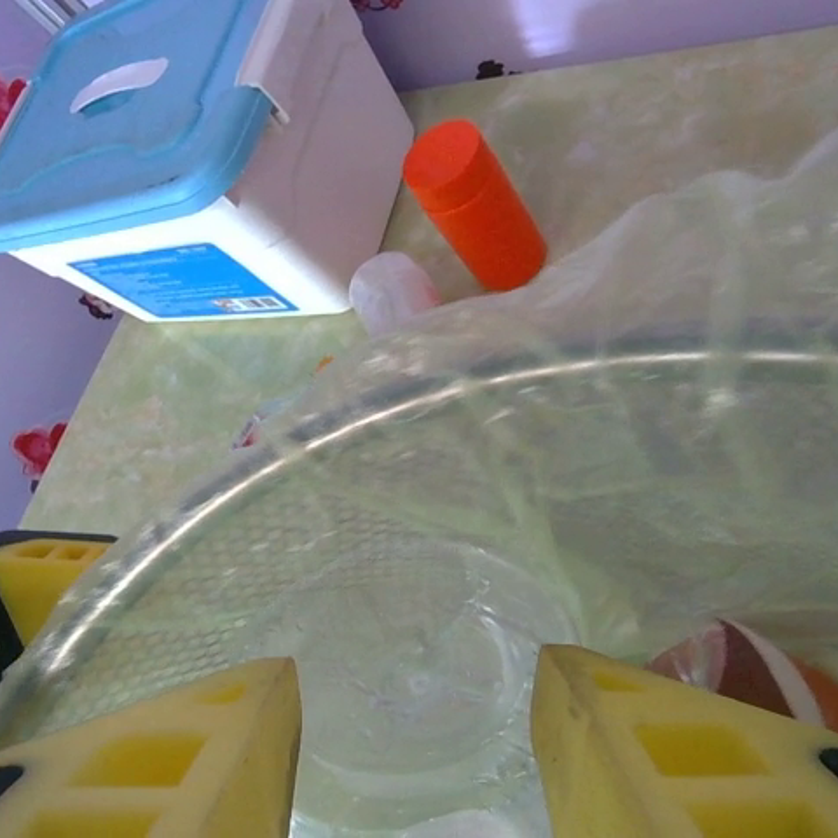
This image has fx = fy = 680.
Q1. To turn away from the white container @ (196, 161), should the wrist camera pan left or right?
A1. Right

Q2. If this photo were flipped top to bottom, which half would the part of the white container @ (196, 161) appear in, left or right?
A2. Left

